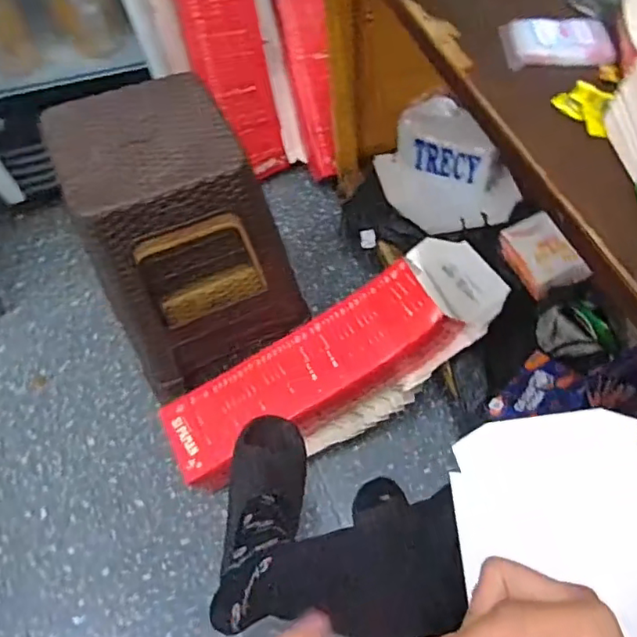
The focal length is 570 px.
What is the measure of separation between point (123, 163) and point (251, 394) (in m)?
0.51

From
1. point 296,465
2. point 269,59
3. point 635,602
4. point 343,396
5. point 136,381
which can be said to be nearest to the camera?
point 635,602

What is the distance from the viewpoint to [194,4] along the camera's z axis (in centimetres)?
151.2

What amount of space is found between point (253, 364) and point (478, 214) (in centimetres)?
68.1

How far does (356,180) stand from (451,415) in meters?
0.68

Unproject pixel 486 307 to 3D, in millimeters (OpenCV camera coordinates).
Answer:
(370, -23, 1212)

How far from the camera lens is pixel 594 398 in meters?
0.92

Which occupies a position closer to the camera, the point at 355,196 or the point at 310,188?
the point at 355,196

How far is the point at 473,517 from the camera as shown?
48.2 centimetres

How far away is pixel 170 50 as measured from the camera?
154.9 centimetres

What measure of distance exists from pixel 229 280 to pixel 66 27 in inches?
30.75

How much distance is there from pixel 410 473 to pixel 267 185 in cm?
99.3

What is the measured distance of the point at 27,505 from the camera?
4.377 ft

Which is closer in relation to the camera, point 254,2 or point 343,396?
point 343,396

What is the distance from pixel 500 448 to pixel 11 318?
145.0cm

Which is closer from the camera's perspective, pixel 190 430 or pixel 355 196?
pixel 190 430

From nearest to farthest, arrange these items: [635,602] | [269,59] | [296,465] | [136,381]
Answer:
[635,602] < [296,465] < [136,381] < [269,59]

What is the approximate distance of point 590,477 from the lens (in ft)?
1.56

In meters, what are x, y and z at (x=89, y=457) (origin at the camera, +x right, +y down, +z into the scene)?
(-0.491, 0.307, 1.383)

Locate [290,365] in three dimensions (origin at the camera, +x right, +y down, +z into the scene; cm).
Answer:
(-5.0, 10.0, 125.0)

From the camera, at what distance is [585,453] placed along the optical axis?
479 millimetres

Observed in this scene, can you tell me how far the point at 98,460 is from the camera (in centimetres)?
137.3

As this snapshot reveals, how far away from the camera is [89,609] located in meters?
1.21
